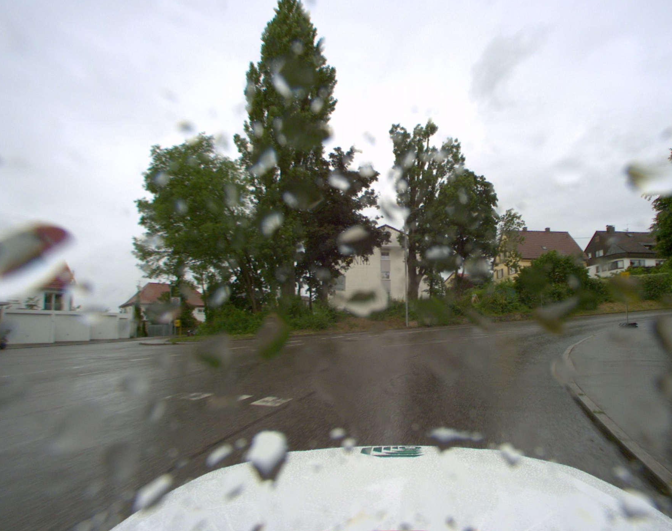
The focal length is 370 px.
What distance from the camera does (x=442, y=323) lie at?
88.5ft

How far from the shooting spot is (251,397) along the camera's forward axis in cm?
615

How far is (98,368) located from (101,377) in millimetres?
1804

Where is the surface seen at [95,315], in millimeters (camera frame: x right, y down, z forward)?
(-22074, 4788, 37844)

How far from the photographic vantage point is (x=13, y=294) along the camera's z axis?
136 ft

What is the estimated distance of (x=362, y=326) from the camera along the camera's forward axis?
2421 cm

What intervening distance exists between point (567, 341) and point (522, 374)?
23.1ft

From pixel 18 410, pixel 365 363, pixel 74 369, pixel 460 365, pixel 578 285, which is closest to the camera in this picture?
pixel 18 410

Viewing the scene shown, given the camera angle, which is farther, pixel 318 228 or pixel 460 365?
pixel 318 228

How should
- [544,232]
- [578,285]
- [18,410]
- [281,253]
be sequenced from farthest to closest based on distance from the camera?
[544,232] > [578,285] > [281,253] > [18,410]

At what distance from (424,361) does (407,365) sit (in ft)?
3.09

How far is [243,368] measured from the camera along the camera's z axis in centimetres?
943

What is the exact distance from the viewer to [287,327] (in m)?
22.7

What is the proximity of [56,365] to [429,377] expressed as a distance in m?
10.8

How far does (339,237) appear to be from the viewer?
24630 mm

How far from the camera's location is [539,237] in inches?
2199

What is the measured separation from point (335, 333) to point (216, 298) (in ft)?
54.8

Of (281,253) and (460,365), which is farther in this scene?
(281,253)

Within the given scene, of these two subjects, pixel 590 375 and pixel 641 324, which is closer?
pixel 590 375

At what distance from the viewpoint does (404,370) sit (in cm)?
851

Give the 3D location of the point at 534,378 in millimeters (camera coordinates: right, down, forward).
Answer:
(4118, 2305, 7046)

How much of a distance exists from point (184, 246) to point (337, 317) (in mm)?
10453

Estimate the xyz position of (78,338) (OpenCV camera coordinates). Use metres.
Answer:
(-21.96, 6.41, 35.14)
